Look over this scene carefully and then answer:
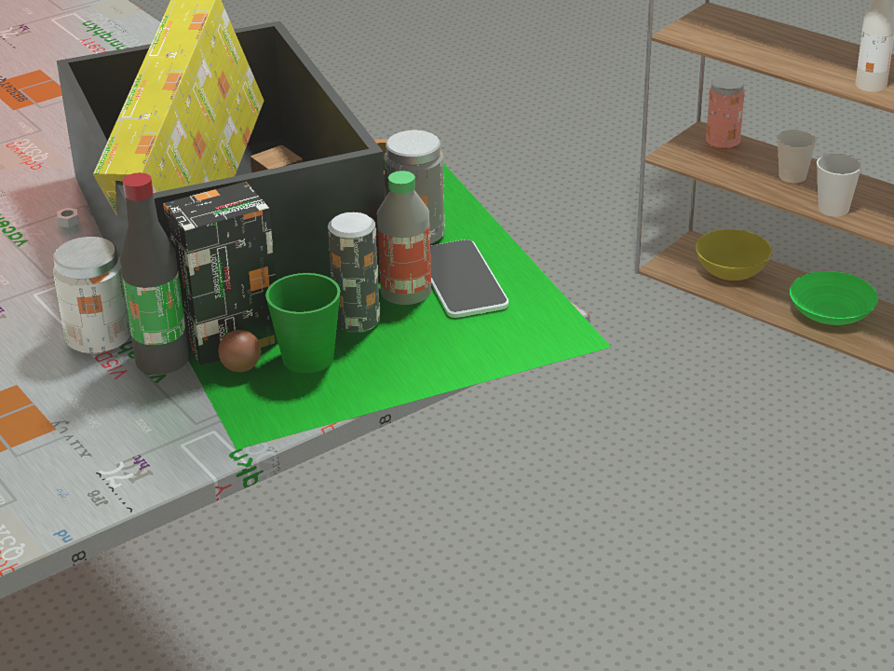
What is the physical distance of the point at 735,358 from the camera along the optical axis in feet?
11.55

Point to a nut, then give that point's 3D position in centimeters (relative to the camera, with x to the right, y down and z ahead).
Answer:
(68,217), at (-48.1, -15.0, 214.4)

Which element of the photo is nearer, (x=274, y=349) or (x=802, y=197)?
(x=274, y=349)

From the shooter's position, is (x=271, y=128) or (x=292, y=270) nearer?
(x=292, y=270)

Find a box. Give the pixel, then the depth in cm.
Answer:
(223,266), 183.8 cm

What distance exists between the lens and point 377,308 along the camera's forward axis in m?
1.94

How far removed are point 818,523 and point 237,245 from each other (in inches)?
63.33

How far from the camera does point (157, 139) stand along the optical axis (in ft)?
6.28

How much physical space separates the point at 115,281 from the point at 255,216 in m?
0.18

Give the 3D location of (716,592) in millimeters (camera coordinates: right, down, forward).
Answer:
(470, 447, 2941)

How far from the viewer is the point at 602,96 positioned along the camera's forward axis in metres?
4.53

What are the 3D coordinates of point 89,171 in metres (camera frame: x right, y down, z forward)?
(-0.444, -0.204, 2.096)

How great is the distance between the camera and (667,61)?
4.70m

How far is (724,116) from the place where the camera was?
3614 mm

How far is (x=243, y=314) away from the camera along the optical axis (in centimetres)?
188.4

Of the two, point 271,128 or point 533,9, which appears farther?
point 533,9

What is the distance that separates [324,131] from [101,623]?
1.17m

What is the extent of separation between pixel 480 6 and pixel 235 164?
9.981ft

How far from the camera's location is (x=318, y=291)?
6.192 feet
